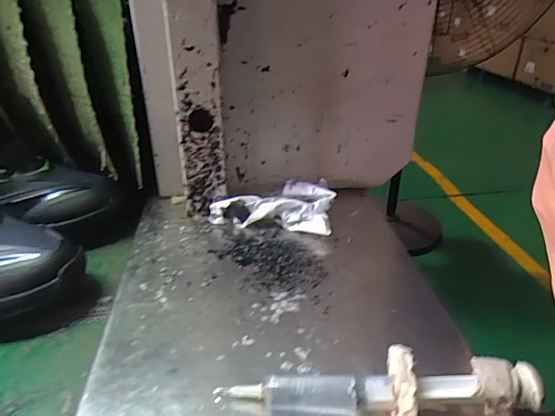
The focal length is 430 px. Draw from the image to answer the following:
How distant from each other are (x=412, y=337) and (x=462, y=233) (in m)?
1.706

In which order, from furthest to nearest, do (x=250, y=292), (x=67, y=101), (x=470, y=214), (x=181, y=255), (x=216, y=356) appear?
(x=470, y=214) → (x=67, y=101) → (x=181, y=255) → (x=250, y=292) → (x=216, y=356)

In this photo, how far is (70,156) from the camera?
1.413 ft

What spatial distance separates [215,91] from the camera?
0.358 meters

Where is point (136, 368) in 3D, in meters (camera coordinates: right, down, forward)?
(-0.086, 0.098, 0.258)

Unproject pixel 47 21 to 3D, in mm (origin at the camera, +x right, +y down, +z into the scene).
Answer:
(-197, -160, 364)

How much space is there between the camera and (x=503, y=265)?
5.324 feet

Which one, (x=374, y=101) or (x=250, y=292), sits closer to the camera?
(x=250, y=292)

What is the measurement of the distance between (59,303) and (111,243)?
9.9 centimetres

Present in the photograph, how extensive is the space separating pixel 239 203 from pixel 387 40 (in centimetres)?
20.5

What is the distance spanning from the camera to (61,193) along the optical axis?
1.319ft

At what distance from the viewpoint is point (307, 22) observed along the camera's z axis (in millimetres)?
379

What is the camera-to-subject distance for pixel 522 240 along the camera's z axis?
2.085 m

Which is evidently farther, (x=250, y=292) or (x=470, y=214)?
(x=470, y=214)

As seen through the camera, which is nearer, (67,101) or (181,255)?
(181,255)

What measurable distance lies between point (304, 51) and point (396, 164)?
157 mm

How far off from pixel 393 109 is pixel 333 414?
305 millimetres

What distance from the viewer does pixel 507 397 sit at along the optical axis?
20.2cm

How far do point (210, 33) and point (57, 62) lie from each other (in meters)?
0.152

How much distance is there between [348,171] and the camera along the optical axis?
0.459m

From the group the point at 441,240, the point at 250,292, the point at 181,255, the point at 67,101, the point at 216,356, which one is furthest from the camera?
the point at 441,240

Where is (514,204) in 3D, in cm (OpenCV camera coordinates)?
(121.9, -1.7, 218.6)

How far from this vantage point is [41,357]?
300mm
